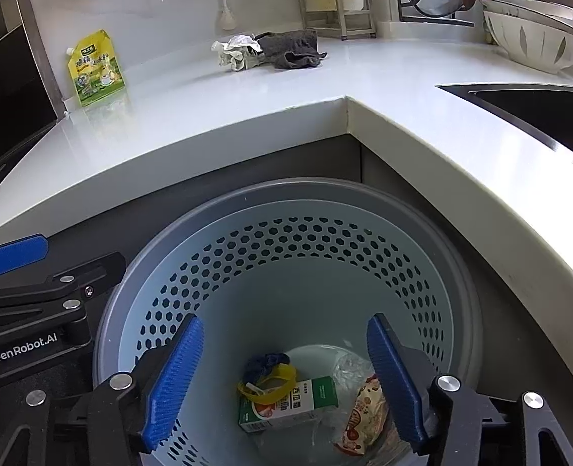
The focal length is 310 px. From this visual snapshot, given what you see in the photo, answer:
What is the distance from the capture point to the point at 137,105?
0.398 metres

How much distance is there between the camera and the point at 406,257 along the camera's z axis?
234 millimetres

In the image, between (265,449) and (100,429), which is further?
(265,449)

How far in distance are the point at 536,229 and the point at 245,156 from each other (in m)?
0.221

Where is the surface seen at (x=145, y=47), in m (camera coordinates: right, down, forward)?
(-0.349, -0.468, 0.613)

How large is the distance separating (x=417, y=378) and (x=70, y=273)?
5.86 inches

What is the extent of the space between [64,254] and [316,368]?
343 mm

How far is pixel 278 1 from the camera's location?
63.1 centimetres

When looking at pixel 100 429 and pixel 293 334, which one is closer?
pixel 100 429

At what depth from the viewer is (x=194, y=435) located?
0.729 feet

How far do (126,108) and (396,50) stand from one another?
0.430 metres

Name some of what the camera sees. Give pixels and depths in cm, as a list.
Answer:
- carton [288,404]: 33.6 cm
- wrapper [361,414]: 30.1 cm
- bin [292,268]: 33.2 cm

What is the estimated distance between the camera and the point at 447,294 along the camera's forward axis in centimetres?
17.8

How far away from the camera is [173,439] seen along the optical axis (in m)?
0.183

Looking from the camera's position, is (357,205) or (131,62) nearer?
(357,205)

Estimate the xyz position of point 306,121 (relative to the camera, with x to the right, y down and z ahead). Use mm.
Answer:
(17, -96, 253)

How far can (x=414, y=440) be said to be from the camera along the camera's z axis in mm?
59

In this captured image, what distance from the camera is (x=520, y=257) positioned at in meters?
0.114
